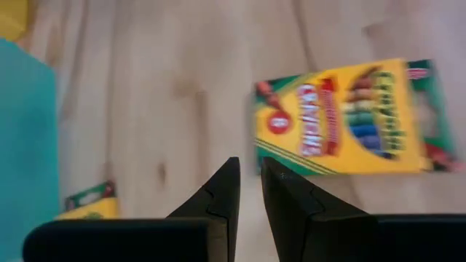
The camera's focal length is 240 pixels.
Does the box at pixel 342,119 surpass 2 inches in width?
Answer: yes
